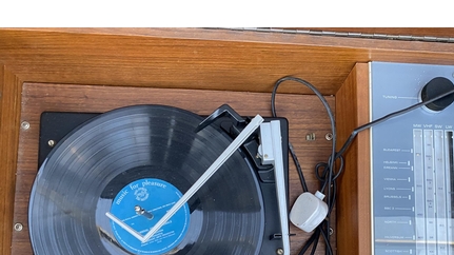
**Question:** How wide does the white electrical plug at pixel (309, 211) measure? Give it in cm.
**Answer:** approx. 5.5 centimetres

**Question:** From this vantage point, how far off is the radio control panel at pixel (442, 227)? Give it in cm.
**Answer:** approx. 94.8 centimetres

**Question:** Does the tuner dial at pixel (437, 91) surpass 2.9 centimetres in width? Yes or no?
**Answer:** yes

**Question:** I need the actual distance from the tuner dial at pixel (437, 91) to the radio control panel at pixel (442, 227), not the on-screen one. Give it in cm.
**Answer:** approx. 17.7 centimetres

**Question:** The white electrical plug at pixel (309, 211) to the vinyl record at pixel (139, 198), how far? Give it in cm.
**Answer:** approx. 22.0 centimetres

